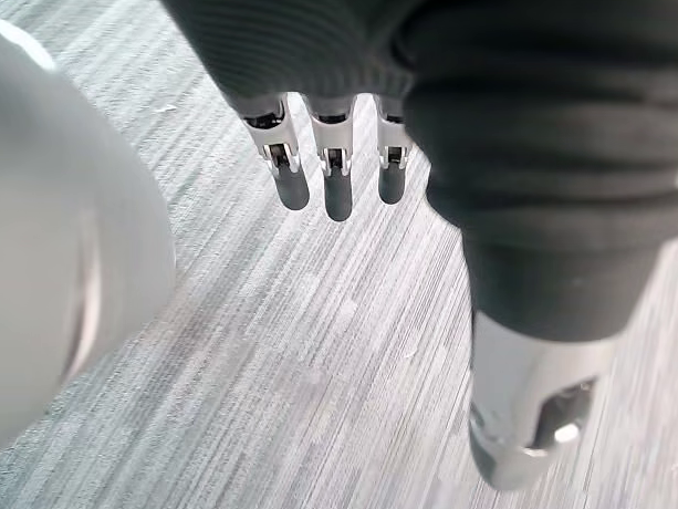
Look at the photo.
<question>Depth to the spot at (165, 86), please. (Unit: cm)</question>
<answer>The z-distance from the camera to the spot at (165, 86) is 50.2cm.</answer>
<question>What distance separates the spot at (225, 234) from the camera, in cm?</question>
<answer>The z-distance from the camera to the spot at (225, 234) is 54.0cm.</answer>
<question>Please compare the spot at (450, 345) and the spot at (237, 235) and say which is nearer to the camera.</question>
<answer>For the spot at (450, 345) versus the spot at (237, 235), closer to the camera is the spot at (237, 235).</answer>
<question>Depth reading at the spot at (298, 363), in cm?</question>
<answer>Relative to the camera, the spot at (298, 363) sits at a depth of 60.1cm.</answer>
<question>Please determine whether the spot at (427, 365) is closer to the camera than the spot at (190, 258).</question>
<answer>No</answer>
